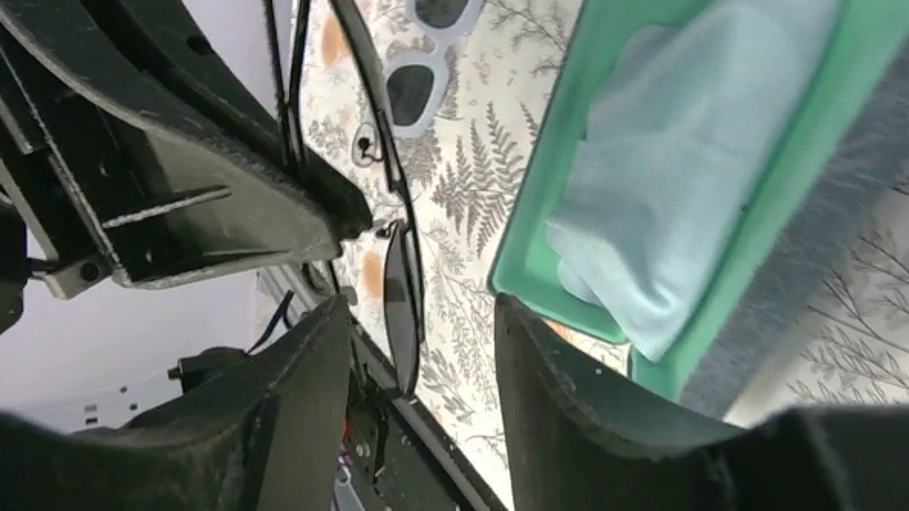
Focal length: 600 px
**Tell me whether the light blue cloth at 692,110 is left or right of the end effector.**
Right.

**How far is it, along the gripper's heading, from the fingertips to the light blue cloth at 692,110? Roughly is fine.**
9 centimeters.

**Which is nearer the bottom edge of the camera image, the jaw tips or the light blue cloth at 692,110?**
The jaw tips.

